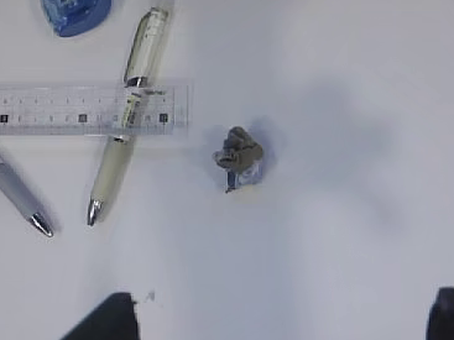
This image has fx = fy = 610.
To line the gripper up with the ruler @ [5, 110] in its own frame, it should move 6.5 in left and 1.8 in down.
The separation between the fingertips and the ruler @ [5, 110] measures 12.6 in.
